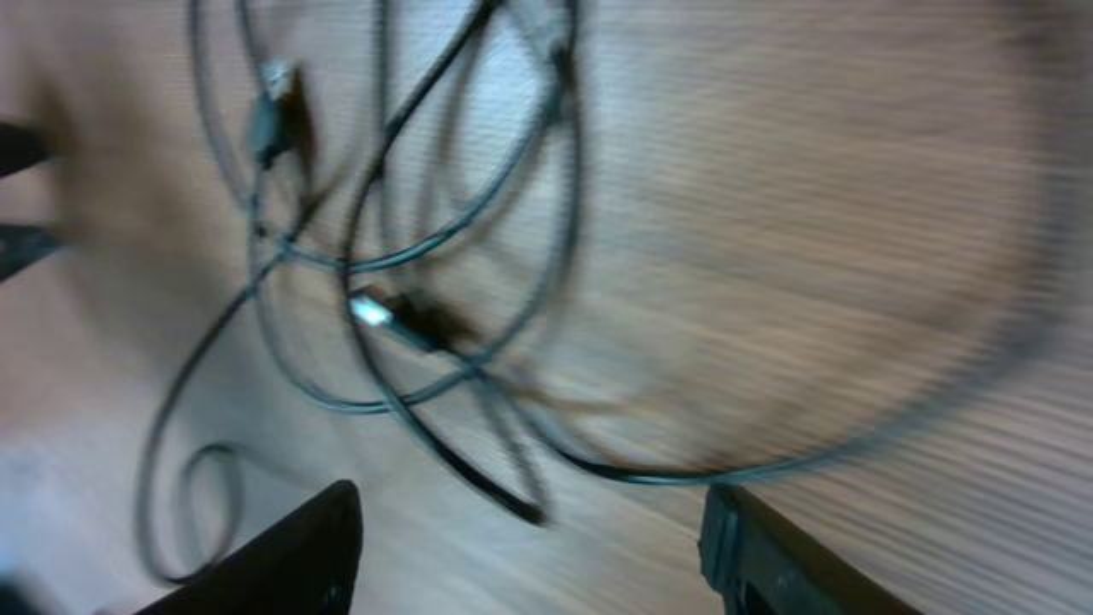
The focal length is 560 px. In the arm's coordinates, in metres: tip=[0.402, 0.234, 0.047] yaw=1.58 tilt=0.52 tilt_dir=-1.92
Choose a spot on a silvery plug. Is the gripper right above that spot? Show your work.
Silvery plug: pixel (371, 315)
Where the gripper would land: (645, 394)
Error right in the image ≈ -0.092 m
Error up in the image ≈ 0.009 m
Image right, in the arm's axes = (cos(yaw), sin(yaw)) = (cos(1.58), sin(1.58)) = (-0.009, 1.000)
Image up, in the arm's axes = (-sin(yaw), cos(yaw)) = (-1.000, -0.009)
Move = error right × image right + error up × image up = -0.092 × (-0.009, 1.000) + 0.009 × (-1.000, -0.009) = (-0.008, -0.092) m
New position = tip + move = (0.402, 0.234) + (-0.008, -0.092) = (0.394, 0.142) m
Distance to move = √((-0.008)² + (-0.092)²) = 0.092 m
Lined up (within 0.02 m)? 0.092 ≥ 0.02, so no
